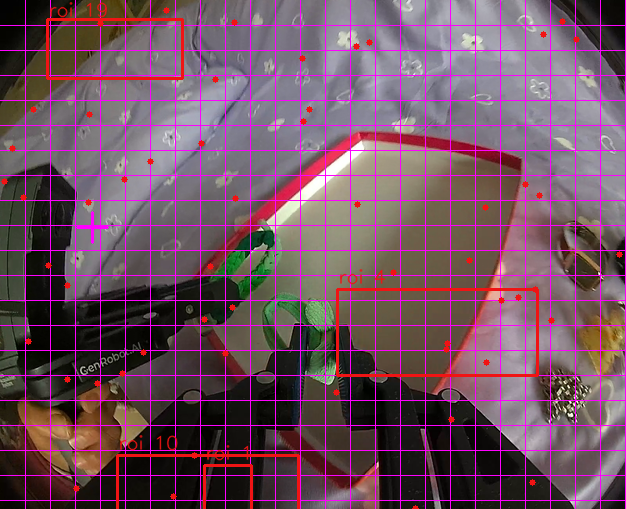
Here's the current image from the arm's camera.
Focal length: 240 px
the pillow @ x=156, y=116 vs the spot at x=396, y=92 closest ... the spot at x=396, y=92
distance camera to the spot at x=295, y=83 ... 419 mm
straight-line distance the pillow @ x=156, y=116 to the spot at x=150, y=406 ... 630 mm
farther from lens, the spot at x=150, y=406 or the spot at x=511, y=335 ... the spot at x=150, y=406
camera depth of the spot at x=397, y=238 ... 186 mm
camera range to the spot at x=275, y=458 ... 95 mm
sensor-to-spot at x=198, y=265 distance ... 252 mm
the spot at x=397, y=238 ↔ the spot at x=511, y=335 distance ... 115 mm
